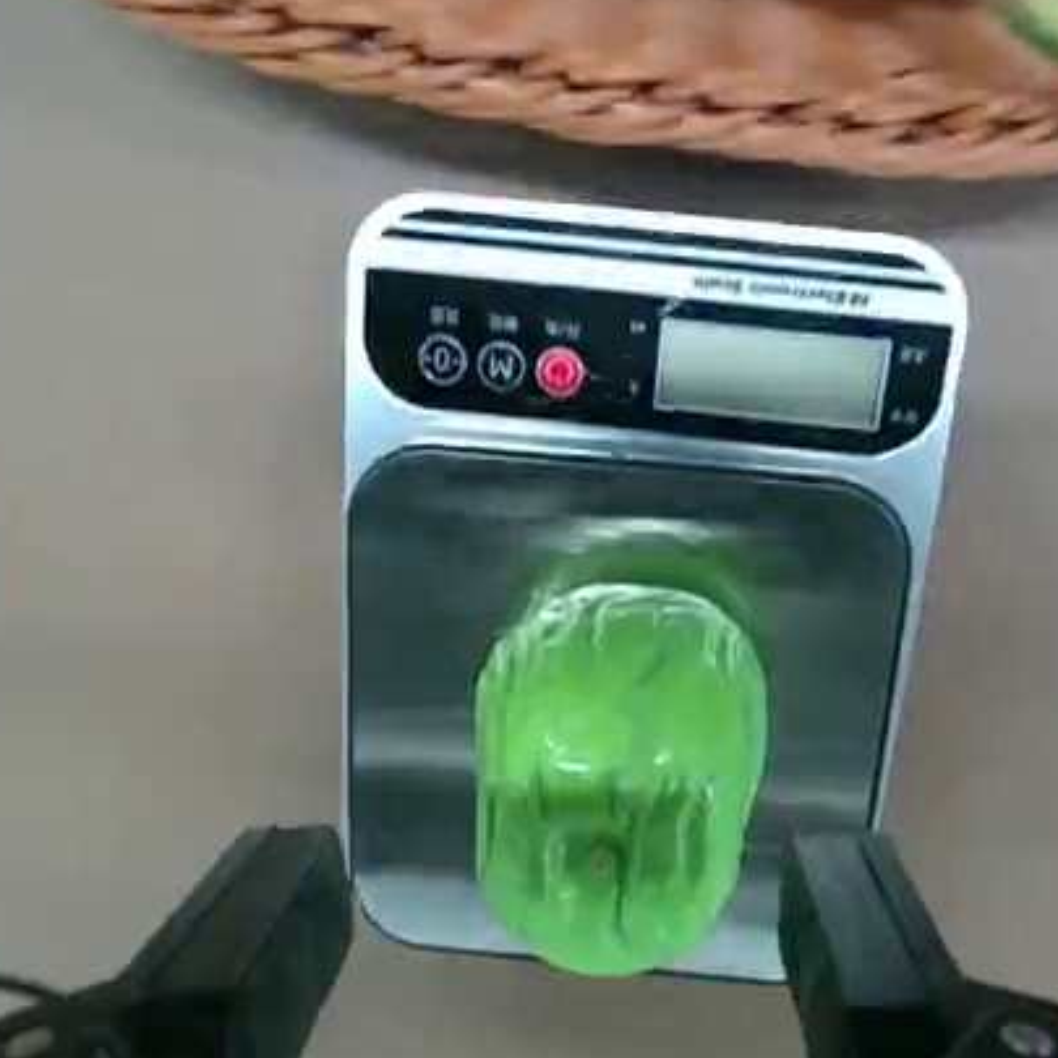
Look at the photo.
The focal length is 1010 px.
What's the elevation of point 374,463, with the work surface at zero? About 2.8 cm
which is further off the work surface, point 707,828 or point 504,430 Point 707,828
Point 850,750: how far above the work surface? About 2.6 cm
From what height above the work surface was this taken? About 26.3 cm
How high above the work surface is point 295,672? About 0.0 cm
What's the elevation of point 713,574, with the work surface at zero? About 2.6 cm
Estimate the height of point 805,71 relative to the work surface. About 5.8 cm
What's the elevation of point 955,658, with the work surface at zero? About 0.0 cm
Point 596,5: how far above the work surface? About 4.3 cm
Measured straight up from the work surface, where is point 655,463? About 2.3 cm
